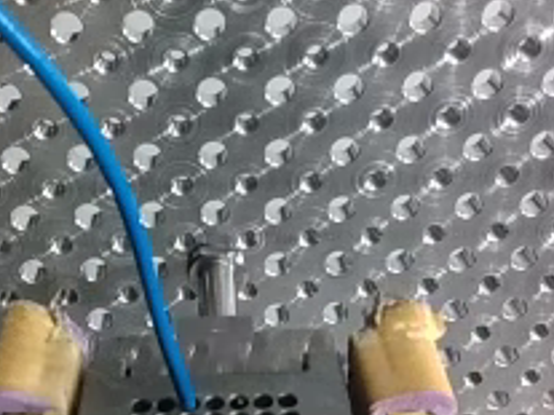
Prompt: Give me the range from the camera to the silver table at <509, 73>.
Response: 0.240 m.

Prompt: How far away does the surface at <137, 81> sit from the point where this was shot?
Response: 0.230 m.

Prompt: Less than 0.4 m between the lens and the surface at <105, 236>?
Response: Yep.

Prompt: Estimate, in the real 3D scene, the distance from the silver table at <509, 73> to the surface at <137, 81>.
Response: 0.107 m.

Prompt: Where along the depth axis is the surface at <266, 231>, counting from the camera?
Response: 0.257 m.

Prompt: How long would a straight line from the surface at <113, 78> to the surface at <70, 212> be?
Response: 0.047 m.

